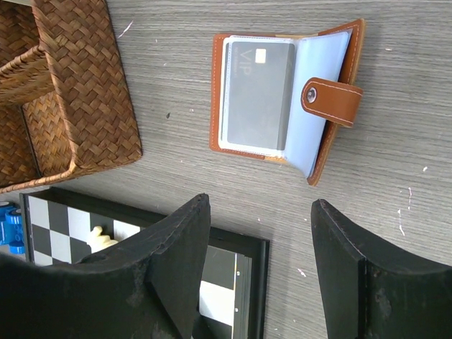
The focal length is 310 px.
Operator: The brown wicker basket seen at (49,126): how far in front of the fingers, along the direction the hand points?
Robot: 8.0 inches in the pointing direction.
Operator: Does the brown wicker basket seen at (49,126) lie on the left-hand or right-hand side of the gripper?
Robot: Easy: left.
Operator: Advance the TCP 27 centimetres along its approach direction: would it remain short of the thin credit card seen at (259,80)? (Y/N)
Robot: N
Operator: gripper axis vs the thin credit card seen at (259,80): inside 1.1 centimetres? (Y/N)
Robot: N
